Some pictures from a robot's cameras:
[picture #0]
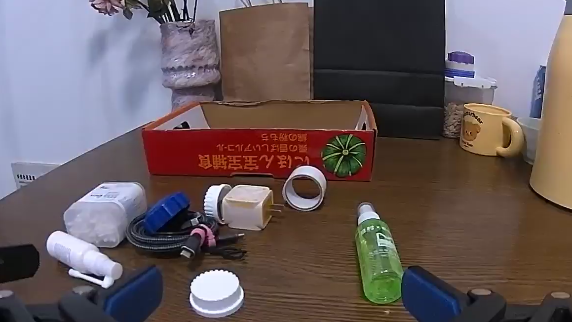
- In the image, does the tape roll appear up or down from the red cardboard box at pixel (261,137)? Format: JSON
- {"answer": "down"}
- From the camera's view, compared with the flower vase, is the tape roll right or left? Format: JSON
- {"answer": "right"}
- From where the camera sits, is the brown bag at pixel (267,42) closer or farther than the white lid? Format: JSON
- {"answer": "farther"}
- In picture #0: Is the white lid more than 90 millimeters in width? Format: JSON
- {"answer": false}
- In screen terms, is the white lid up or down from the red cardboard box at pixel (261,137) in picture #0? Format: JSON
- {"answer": "down"}
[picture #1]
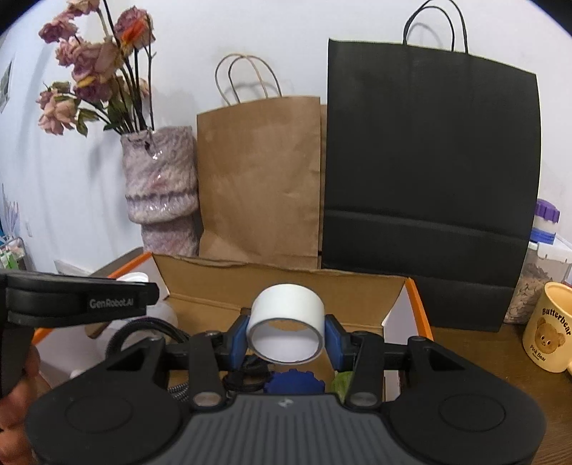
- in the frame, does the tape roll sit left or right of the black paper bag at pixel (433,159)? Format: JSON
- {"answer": "left"}
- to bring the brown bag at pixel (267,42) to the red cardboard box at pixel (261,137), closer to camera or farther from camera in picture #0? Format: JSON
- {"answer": "closer"}
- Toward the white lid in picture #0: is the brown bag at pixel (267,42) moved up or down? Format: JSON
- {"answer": "down"}
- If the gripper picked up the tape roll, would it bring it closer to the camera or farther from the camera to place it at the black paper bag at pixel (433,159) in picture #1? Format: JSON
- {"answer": "farther"}
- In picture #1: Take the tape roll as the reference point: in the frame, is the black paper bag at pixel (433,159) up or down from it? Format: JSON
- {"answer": "up"}
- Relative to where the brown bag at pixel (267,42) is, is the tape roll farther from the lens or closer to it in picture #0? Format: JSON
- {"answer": "closer"}
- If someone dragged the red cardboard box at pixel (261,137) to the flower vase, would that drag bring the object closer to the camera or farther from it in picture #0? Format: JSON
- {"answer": "farther"}
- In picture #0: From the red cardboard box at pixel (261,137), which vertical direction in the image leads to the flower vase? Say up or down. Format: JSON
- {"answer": "up"}
